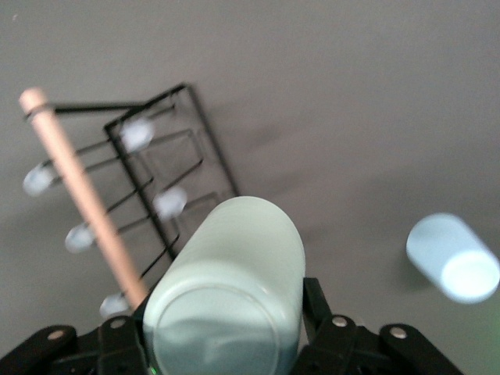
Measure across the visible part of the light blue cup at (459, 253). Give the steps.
Actual size ≈ 7.2 cm
Edge pixels: (431, 282), (477, 236)
Apparent size = √((477 - 431)² + (282 - 236)²) = 65 px
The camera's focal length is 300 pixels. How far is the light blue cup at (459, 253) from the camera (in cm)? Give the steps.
Depth = focal length · actual size / apparent size = 300 · 7.2 / 65 = 33.2 cm
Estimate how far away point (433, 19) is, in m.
0.33
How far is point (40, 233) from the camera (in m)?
0.46
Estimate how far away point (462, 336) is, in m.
0.42
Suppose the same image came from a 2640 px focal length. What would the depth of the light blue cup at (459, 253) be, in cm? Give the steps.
Depth = focal length · actual size / apparent size = 2640 · 7.2 / 65 = 292.4 cm
